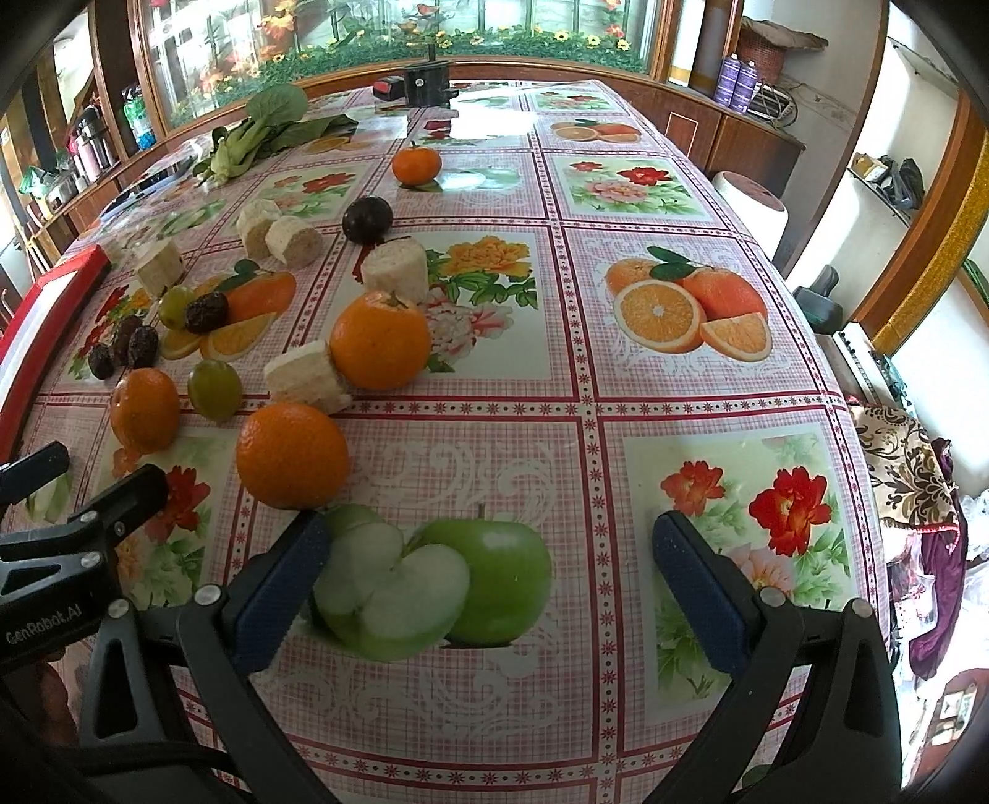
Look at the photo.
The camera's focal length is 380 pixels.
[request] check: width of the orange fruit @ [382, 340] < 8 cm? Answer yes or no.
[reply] Yes.
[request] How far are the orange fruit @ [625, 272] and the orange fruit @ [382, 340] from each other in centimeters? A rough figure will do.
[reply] Around 12 cm.
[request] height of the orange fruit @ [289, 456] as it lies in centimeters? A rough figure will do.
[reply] Around 3 cm.
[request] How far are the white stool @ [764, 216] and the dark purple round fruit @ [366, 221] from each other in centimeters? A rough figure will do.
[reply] Around 112 cm.
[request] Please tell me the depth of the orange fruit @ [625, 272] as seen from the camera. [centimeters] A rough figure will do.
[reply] Around 17 cm.
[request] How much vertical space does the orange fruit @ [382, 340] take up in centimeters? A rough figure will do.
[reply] Around 3 cm.
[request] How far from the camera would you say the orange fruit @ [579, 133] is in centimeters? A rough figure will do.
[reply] Around 28 cm.
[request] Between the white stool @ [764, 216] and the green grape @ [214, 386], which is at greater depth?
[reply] The white stool.
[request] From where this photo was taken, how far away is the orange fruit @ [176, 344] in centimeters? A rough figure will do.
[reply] Around 15 cm.
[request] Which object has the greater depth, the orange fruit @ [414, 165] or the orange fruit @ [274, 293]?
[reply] The orange fruit @ [414, 165].
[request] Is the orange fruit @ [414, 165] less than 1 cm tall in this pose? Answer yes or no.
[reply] No.
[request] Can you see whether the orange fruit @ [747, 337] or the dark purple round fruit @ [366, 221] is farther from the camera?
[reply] The dark purple round fruit.
